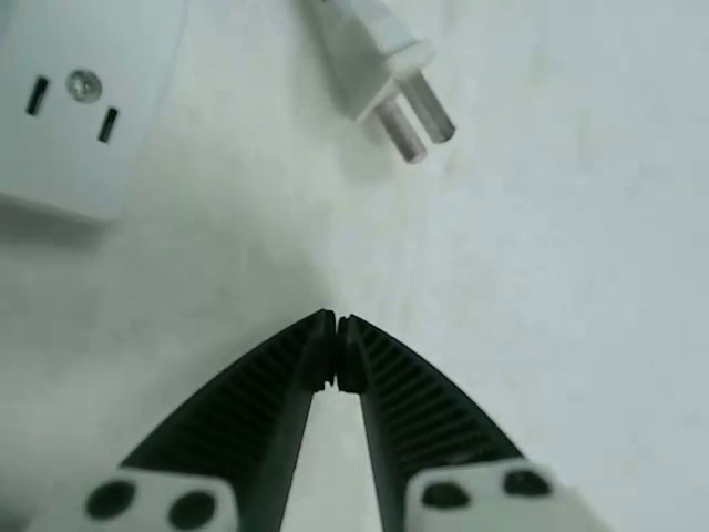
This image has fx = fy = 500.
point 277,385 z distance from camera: 0.101 meters
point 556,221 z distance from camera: 0.141 meters
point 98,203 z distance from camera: 0.101 meters
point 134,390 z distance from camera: 0.130 meters
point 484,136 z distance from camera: 0.133 meters
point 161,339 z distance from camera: 0.129 meters
